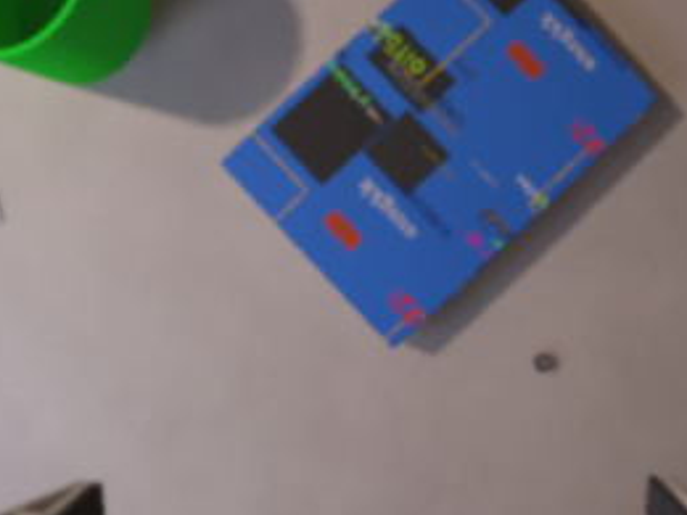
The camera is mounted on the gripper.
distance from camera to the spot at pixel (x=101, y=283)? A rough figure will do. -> 42 cm from the camera.
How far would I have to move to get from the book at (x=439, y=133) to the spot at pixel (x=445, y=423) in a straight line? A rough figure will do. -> approx 15 cm
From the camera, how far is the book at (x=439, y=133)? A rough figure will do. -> That's 38 cm.
